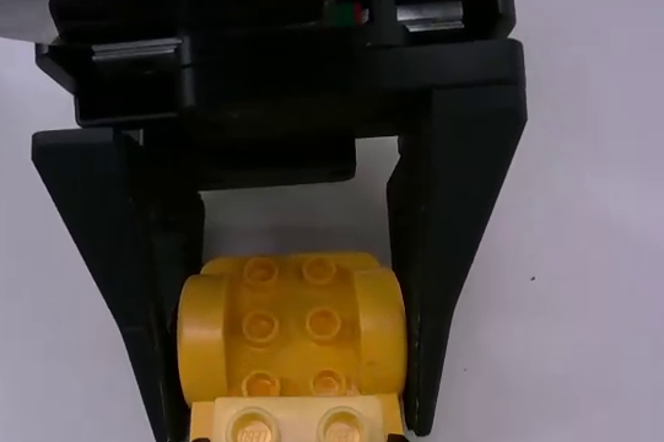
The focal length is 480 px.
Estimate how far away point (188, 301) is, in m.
0.117
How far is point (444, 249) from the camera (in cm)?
10.5
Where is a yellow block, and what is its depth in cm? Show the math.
Position in the image: (301, 324)
Edges: (178, 332), (404, 321)
Apparent size = √((404 - 178)² + (332 - 321)²) = 226 px
Real size ≈ 5.4 cm
Distance = focal length · real size / apparent size = 480 · 5.4 / 226 = 11.5 cm
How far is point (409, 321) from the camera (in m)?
0.117
